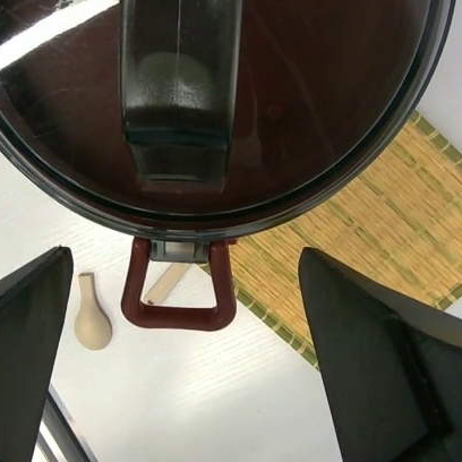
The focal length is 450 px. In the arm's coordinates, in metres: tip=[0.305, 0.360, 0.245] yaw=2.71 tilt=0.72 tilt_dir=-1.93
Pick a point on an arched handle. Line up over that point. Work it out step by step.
Arched handle: at (157, 319)
Spot straight below the gripper: (183, 252)
Offset right in the picture: about -0.009 m
Offset up in the picture: about -0.022 m
Picture right, in the arm's axes = (cos(yaw), sin(yaw)) = (cos(2.71), sin(2.71)) = (-0.908, 0.418)
Picture up, in the arm's axes = (-sin(yaw), cos(yaw)) = (-0.418, -0.908)
Move = offset right * picture right + offset up * picture up = -0.009 * (-0.908, 0.418) + (-0.022) * (-0.418, -0.908) = (0.017, 0.016) m
New position = tip + move = (0.305, 0.360) + (0.017, 0.016) = (0.322, 0.376) m
Length of the move = sqrt(0.017^2 + 0.016^2) = 0.023 m
Lined up before the move (within 0.02 m)? 0.023 >= 0.02, so no
